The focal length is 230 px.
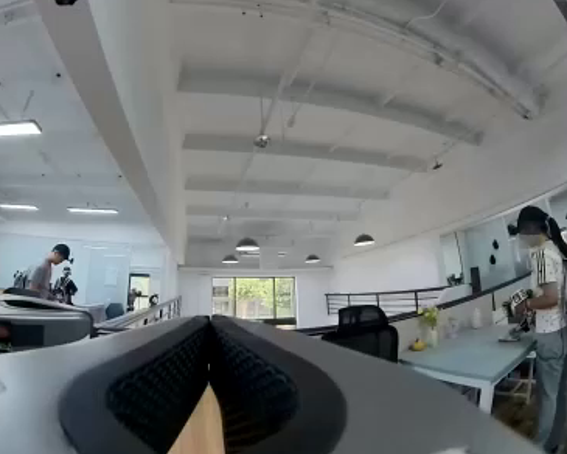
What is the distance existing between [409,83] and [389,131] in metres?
1.261

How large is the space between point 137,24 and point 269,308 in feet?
23.546

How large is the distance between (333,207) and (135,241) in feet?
19.027

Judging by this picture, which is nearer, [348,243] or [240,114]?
[240,114]

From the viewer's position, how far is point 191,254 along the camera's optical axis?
21.270 feet

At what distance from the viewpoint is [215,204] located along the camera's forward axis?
6128 millimetres

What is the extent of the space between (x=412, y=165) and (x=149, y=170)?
5.718 m

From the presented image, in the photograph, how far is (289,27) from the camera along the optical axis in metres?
1.986

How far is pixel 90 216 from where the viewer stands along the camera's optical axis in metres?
4.747

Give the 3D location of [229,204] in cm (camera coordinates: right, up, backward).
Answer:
(-145.6, 61.1, -623.5)

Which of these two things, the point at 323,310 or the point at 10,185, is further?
the point at 323,310

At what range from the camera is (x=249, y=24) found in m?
1.879

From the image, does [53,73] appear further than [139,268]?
No

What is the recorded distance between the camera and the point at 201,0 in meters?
1.357

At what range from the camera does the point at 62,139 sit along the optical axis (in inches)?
108.96

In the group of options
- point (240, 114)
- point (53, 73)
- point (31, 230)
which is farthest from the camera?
point (31, 230)

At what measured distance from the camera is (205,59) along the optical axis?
218.8 cm

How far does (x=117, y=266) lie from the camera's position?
4.860 m

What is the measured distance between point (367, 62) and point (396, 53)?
0.384 meters

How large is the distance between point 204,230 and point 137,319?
4.769 meters

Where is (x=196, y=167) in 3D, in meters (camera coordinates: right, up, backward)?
(-1.790, 1.267, -4.574)

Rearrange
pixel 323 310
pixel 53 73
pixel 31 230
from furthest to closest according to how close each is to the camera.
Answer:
1. pixel 323 310
2. pixel 31 230
3. pixel 53 73

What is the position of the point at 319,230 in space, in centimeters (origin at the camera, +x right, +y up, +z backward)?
(117.3, -12.9, -790.9)
